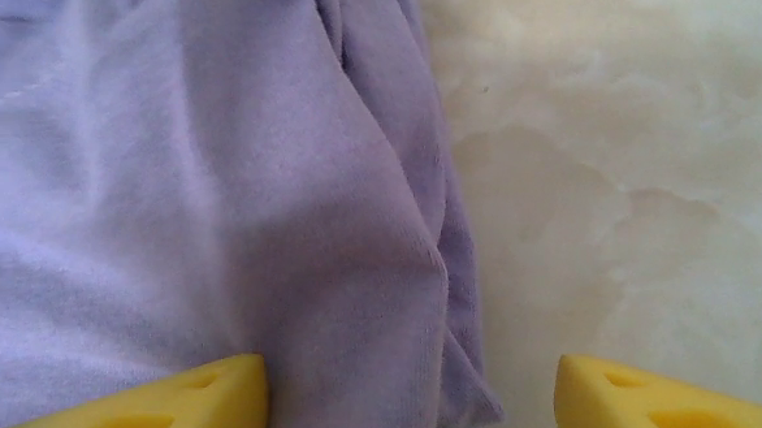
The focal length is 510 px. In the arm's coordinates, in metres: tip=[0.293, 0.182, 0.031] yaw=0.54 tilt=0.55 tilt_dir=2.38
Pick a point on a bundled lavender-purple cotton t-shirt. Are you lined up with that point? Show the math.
Bundled lavender-purple cotton t-shirt: pixel (225, 181)
Where the gripper would land: (413, 381)
Offset right in the image ≈ -0.034 m
Offset up in the image ≈ 0.037 m
Image right, in the arm's axes = (cos(yaw), sin(yaw)) = (cos(0.54), sin(0.54)) = (0.858, 0.514)
Image up, in the arm's axes = (-sin(yaw), cos(yaw)) = (-0.514, 0.858)
Move = offset right × image right + offset up × image up = -0.034 × (0.858, 0.514) + 0.037 × (-0.514, 0.858) = (-0.048, 0.014) m
New position = tip + move = (0.293, 0.182) + (-0.048, 0.014) = (0.245, 0.196) m
Length of the move = √((-0.048)² + 0.014²) = 0.050 m
Lined up (within 0.02 m)? 0.050 ≥ 0.02, so no
